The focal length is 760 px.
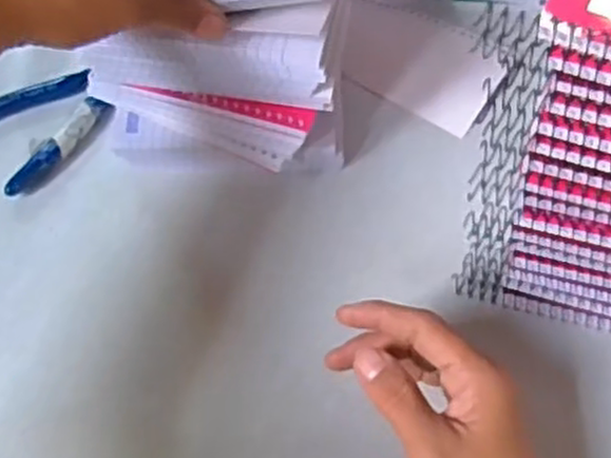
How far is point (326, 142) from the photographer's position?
0.447 metres

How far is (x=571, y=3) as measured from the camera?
29.6 centimetres

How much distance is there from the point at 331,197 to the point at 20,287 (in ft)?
0.615

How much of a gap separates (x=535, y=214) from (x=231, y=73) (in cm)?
17.1

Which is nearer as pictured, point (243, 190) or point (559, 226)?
point (559, 226)

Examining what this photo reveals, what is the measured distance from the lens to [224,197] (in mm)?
457

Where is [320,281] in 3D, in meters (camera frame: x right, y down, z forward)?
(0.008, 0.029, 0.431)

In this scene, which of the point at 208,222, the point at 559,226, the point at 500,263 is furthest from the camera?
the point at 208,222

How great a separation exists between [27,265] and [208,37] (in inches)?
6.87

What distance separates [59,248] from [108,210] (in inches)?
1.41

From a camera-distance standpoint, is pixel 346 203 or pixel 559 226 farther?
pixel 346 203

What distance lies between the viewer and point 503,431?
32.1 centimetres

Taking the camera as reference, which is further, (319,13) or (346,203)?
(346,203)

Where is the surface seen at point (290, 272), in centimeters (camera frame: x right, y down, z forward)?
(-0.8, 2.5, 43.2)

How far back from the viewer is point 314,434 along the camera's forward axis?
385 millimetres

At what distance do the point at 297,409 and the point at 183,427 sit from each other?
59 mm

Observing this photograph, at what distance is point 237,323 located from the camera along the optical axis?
41.6cm

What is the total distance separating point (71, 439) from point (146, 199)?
0.145 m

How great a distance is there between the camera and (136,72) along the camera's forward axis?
1.375 ft

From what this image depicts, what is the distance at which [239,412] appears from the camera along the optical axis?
39.2cm

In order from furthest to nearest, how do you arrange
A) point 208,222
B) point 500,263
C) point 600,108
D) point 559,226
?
point 208,222, point 500,263, point 559,226, point 600,108

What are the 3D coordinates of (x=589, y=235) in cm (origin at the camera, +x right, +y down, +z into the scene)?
(13.3, 0.3, 36.0)

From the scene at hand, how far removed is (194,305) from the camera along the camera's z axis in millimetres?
421
